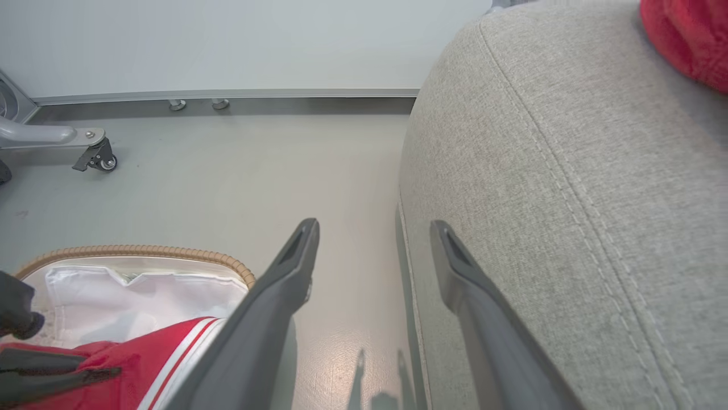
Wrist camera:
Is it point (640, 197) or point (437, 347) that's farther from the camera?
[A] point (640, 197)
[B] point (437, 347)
B
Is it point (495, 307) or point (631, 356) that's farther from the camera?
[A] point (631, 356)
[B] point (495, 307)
A
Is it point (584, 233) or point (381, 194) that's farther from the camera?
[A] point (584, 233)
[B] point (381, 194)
B
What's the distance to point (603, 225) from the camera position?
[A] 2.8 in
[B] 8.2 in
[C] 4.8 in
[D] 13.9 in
C
